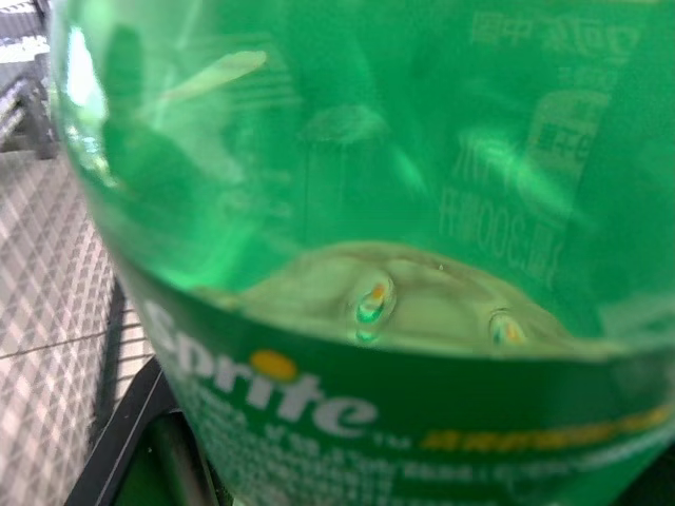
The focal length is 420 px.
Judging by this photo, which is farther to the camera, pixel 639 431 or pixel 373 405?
pixel 639 431

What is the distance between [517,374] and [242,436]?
4.0 cm

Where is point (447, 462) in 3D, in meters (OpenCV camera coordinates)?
(0.014, 0.026, 0.051)

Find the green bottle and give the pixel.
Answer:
[359,254]

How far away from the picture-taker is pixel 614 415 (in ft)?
0.22

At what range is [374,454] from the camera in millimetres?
51

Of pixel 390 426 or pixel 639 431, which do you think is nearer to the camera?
pixel 390 426

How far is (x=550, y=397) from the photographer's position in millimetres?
56

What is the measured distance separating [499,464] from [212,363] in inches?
1.57

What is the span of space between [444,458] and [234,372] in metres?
0.03

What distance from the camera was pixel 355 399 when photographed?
0.05 m

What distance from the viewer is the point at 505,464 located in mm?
52

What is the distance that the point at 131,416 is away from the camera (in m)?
0.07

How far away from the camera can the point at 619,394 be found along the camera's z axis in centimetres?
7.3

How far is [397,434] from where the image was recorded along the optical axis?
0.160 ft

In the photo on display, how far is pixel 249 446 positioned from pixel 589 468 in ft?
0.17

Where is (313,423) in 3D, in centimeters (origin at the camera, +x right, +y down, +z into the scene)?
(-0.3, 2.1, 5.2)
